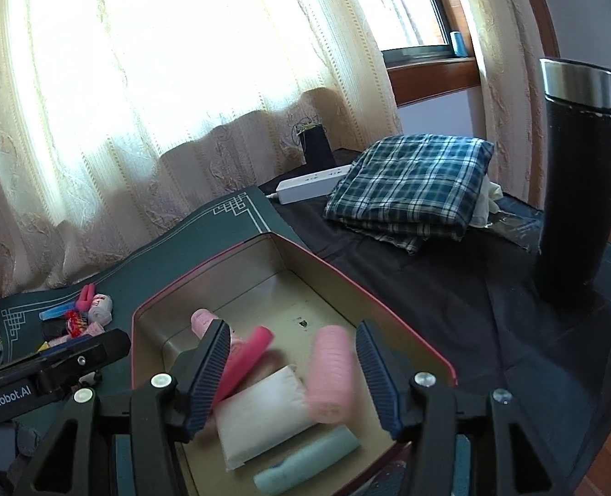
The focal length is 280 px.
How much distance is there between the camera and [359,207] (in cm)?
32.4

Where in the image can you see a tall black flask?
(581,184)

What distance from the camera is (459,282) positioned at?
0.756 feet

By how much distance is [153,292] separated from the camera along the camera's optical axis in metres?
0.383

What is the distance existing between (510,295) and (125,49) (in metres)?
0.698

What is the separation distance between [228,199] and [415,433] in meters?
0.555

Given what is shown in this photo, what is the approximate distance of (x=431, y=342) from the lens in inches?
7.68

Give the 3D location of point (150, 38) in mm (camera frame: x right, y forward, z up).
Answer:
(-298, 372, 417)

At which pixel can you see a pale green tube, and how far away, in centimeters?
(307,462), 12.7 centimeters

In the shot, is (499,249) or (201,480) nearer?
(201,480)

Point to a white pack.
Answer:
(261, 417)

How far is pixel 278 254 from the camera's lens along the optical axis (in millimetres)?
310

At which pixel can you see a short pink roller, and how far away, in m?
(331,373), 0.161 m

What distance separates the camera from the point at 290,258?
292 millimetres

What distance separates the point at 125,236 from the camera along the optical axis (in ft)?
1.701

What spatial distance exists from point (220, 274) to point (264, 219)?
184 mm

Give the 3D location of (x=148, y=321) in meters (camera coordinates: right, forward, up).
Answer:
(-0.166, 0.257, -0.078)

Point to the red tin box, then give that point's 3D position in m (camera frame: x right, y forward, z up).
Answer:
(389, 317), at (0.051, 0.160, -0.042)

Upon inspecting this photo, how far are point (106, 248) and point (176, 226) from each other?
17.0cm

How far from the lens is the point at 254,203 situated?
50.2 centimetres

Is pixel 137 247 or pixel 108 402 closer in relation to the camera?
pixel 108 402

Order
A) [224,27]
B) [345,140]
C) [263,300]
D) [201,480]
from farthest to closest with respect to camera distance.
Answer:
1. [345,140]
2. [224,27]
3. [263,300]
4. [201,480]
